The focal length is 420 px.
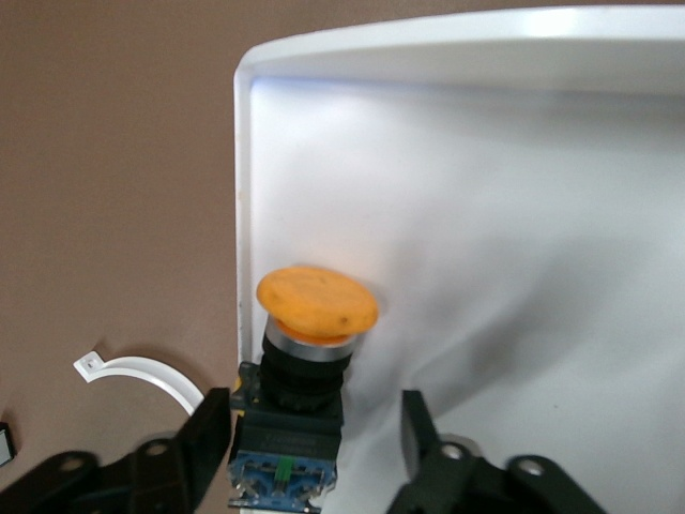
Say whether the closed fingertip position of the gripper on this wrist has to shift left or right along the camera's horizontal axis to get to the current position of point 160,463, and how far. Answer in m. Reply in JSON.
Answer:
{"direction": "left", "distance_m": 0.038}

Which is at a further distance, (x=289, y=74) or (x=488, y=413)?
(x=488, y=413)

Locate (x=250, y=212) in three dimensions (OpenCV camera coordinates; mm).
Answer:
(-35, -17, 155)

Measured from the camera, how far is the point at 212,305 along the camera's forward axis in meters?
0.41

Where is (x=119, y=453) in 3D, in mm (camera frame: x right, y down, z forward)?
(-265, 228, 480)

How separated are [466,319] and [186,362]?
36.2cm

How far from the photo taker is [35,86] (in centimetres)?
37.1

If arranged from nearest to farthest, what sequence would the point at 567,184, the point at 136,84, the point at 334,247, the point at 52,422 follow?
the point at 567,184 → the point at 334,247 → the point at 136,84 → the point at 52,422

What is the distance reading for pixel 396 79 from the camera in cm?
12.0

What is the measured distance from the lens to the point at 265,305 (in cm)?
13.3

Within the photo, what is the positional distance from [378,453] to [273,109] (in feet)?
0.48

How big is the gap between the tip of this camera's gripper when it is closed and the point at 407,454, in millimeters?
41

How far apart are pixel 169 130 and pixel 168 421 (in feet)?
1.02

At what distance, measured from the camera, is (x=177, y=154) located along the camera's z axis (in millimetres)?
369

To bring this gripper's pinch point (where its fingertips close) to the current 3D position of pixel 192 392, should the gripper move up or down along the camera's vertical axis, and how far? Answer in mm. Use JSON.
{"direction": "down", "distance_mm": 79}

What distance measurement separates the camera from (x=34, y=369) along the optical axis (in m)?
0.47

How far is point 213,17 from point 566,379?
1.162ft

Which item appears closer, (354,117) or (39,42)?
(354,117)

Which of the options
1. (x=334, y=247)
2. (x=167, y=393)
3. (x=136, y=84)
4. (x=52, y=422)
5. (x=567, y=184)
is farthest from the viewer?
(x=52, y=422)

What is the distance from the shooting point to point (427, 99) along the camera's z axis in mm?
127

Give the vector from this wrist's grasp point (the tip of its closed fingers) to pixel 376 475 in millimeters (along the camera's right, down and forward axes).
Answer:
(25, 37, 19)

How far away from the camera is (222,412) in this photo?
0.15 m

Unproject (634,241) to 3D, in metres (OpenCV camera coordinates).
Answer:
(0.086, -0.005, 0.122)

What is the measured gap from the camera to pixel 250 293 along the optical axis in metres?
0.17

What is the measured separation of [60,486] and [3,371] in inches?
19.87

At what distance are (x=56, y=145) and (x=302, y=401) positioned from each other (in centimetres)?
38.5

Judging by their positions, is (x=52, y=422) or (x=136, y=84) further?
(x=52, y=422)
